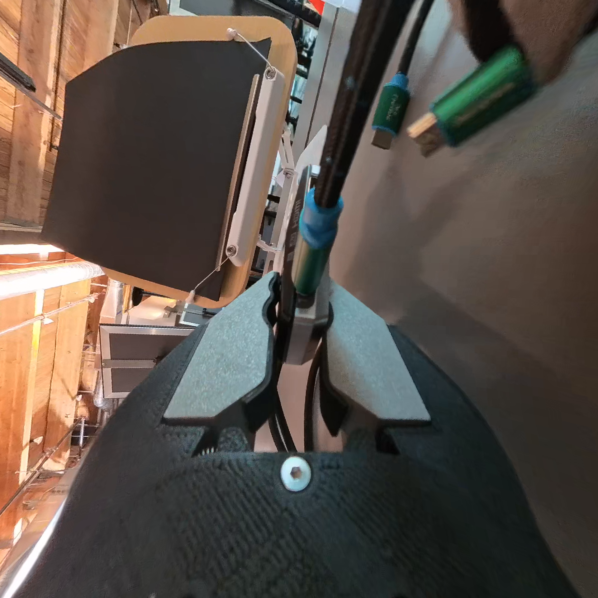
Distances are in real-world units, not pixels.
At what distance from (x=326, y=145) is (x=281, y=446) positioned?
0.419ft

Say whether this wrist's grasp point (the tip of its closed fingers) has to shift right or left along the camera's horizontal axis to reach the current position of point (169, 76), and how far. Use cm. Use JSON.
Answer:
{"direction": "left", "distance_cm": 15.9}

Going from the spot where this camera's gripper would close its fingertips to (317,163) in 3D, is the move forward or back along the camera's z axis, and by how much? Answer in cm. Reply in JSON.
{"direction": "forward", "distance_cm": 19.7}

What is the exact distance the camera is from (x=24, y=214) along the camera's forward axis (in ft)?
10.236

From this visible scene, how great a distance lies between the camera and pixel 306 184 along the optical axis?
120 millimetres

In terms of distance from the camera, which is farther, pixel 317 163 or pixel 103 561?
pixel 317 163

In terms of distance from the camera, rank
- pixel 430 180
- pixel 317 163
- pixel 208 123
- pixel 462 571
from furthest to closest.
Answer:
1. pixel 317 163
2. pixel 208 123
3. pixel 430 180
4. pixel 462 571

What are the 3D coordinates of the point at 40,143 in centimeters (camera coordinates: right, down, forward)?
(-312.5, -187.8, 302.8)

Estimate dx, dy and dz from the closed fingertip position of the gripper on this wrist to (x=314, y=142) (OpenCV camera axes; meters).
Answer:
(0.024, -0.228, 0.235)

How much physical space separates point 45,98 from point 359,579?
15.786 ft

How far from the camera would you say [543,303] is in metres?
0.080

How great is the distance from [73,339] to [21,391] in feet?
4.225

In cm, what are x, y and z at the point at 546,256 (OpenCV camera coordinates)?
(8.1, -1.4, 8.2)

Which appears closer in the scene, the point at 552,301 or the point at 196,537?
the point at 196,537

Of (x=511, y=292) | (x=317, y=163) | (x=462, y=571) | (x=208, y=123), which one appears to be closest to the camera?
(x=462, y=571)

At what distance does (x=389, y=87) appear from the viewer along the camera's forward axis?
166mm

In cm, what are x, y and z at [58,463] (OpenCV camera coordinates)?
(-458.5, 313.1, 478.1)

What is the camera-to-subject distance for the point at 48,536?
12.217ft

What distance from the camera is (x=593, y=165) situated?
0.246 ft

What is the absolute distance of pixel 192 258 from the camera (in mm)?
306

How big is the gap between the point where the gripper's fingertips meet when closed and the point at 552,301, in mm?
110

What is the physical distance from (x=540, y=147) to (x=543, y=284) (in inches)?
2.01

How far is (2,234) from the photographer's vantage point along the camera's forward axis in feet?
7.416

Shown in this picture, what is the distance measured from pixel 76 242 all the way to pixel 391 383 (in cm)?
50.2

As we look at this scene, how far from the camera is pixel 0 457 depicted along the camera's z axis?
140.27 inches

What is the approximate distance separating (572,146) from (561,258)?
3.7cm

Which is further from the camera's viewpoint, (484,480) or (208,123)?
(208,123)
